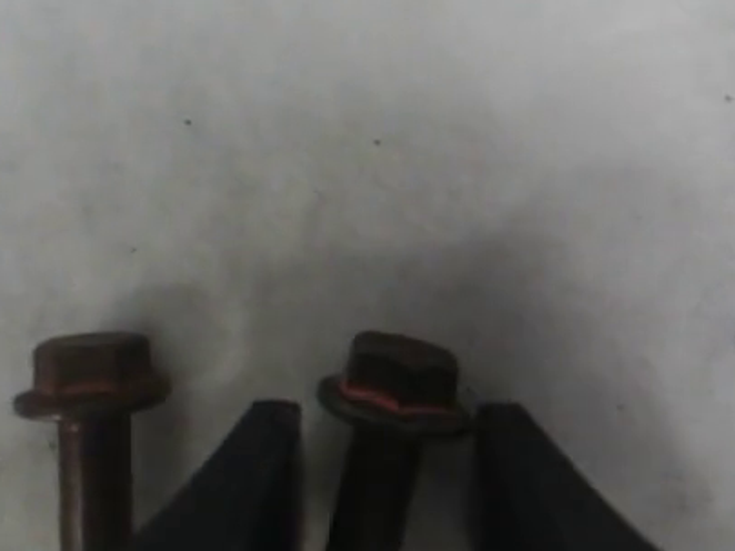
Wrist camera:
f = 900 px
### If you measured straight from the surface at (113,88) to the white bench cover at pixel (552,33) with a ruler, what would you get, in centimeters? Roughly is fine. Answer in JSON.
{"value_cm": 7}

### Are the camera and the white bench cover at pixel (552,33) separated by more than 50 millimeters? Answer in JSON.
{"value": true}

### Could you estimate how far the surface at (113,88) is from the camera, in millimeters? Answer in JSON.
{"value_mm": 134}

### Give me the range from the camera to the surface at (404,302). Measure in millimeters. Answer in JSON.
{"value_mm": 127}

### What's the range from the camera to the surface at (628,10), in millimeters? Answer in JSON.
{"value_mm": 121}

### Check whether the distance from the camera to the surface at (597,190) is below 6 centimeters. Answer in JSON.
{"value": false}

